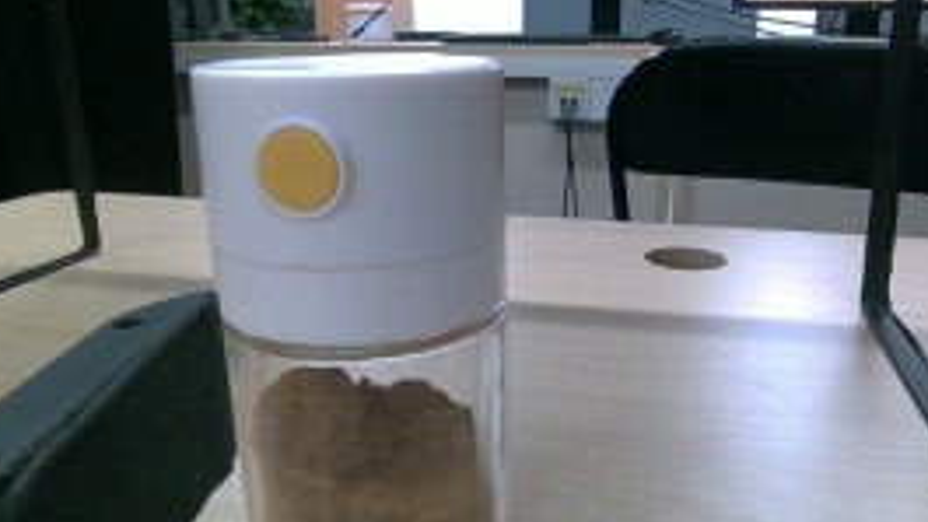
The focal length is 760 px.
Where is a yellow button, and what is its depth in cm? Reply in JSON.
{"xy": [299, 169], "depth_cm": 12.6}
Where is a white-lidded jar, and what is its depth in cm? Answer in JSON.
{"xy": [351, 141], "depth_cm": 12.6}
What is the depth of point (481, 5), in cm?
452.9
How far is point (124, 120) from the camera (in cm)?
137.1
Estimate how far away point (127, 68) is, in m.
1.356
